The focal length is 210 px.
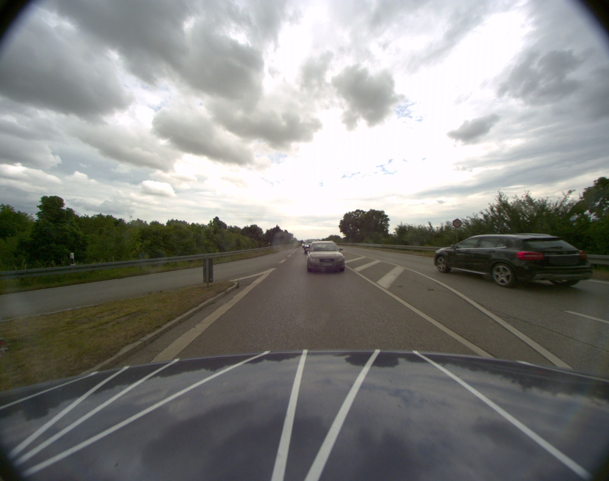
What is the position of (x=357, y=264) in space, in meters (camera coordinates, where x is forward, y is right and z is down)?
(13.31, 3.24, 1.35)

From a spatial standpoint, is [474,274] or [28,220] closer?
[474,274]

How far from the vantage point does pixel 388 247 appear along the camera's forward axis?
1172 inches

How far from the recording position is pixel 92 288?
8714 mm

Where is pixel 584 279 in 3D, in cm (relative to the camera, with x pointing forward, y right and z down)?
(416, 543, 70)

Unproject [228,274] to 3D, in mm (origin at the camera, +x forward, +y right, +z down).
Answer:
(10909, -3946, 1601)

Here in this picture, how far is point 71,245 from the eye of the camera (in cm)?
1746

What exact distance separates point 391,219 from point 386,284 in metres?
46.0

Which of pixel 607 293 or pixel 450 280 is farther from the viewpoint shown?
pixel 450 280

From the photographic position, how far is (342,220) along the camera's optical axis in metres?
59.6

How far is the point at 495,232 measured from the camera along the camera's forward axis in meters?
12.6

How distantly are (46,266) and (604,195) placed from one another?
51173 millimetres

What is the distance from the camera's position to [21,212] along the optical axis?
33748mm

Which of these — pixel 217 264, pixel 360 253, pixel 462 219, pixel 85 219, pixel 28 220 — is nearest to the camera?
pixel 217 264

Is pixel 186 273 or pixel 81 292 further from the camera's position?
pixel 186 273

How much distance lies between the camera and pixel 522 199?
11591mm

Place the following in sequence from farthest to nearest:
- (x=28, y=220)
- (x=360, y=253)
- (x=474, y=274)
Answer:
(x=28, y=220) → (x=360, y=253) → (x=474, y=274)

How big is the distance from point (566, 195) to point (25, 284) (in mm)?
24704

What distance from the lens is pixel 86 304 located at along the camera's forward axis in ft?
20.3

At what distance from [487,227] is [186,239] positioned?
1076 inches

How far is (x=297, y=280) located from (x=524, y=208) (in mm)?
14020

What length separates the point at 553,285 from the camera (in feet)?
15.5

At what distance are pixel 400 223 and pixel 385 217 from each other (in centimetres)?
2466
